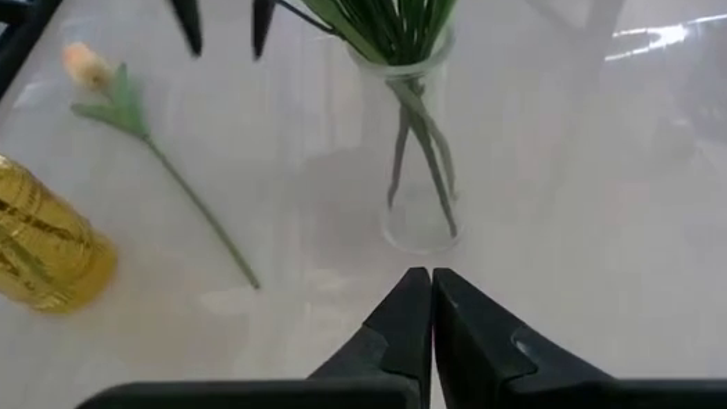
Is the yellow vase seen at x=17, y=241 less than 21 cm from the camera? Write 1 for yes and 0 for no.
0

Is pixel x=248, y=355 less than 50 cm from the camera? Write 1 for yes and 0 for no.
1

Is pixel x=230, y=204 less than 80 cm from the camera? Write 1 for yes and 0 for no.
1

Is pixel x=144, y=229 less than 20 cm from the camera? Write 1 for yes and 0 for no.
0

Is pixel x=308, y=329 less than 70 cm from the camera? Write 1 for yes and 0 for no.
1

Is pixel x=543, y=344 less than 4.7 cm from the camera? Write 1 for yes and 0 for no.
0

